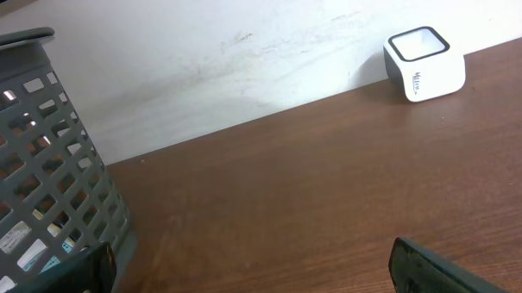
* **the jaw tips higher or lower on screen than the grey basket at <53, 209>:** lower
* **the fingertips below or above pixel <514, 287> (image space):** above
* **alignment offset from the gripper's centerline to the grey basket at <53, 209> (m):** left: 0.194, then down: 0.092
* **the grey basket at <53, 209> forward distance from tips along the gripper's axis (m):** 0.146
